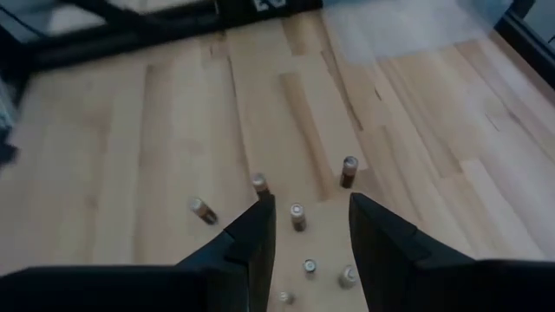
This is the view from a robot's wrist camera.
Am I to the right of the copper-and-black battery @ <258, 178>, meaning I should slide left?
Yes
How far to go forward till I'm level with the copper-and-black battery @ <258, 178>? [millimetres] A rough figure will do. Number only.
153
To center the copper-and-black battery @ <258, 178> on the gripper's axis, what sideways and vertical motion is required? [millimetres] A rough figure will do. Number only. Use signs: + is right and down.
-31, 59
